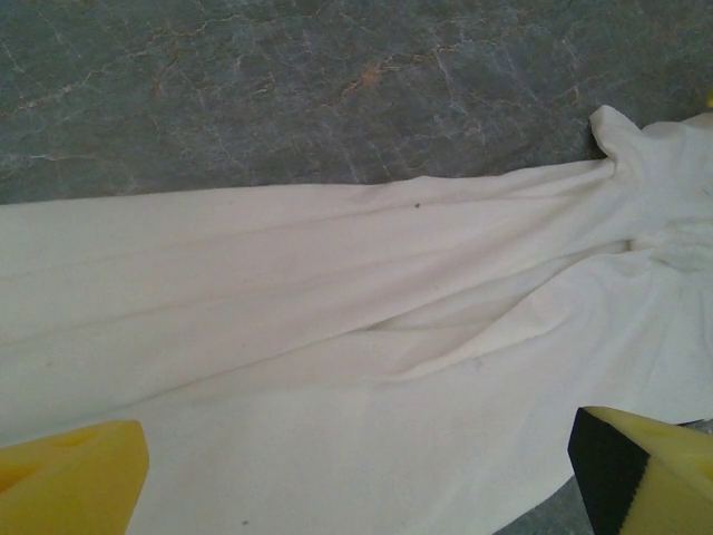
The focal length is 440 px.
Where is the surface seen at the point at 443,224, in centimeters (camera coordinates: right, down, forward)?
(5.4, -2.5, 25.3)

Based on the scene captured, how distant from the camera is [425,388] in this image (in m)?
0.235

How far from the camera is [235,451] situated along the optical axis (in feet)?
0.623

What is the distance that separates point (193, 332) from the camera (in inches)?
7.64

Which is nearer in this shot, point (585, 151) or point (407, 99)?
point (407, 99)

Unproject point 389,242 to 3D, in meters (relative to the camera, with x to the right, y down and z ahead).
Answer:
(0.021, -0.015, 0.244)

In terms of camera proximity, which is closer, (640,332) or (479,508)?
(479,508)

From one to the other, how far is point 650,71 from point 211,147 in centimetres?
42.5

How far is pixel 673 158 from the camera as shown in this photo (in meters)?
0.342

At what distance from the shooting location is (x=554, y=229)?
275mm

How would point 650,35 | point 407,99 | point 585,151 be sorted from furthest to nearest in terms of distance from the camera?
point 650,35
point 585,151
point 407,99

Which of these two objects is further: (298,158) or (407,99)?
(407,99)

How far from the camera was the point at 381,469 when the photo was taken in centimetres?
21.4

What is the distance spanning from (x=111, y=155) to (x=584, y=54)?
38.2 cm

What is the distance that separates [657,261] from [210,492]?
346mm

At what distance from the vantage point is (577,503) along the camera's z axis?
25.9 centimetres

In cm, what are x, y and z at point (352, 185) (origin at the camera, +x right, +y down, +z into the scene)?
(0.1, -4.7, 24.6)

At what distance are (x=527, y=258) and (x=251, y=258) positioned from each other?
0.546ft

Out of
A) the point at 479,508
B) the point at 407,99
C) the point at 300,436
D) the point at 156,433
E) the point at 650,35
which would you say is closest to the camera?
the point at 156,433

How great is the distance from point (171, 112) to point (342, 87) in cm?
10.0

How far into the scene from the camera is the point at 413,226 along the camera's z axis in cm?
24.9

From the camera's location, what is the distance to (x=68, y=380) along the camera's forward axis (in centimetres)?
17.2

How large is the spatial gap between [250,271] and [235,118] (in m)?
0.082
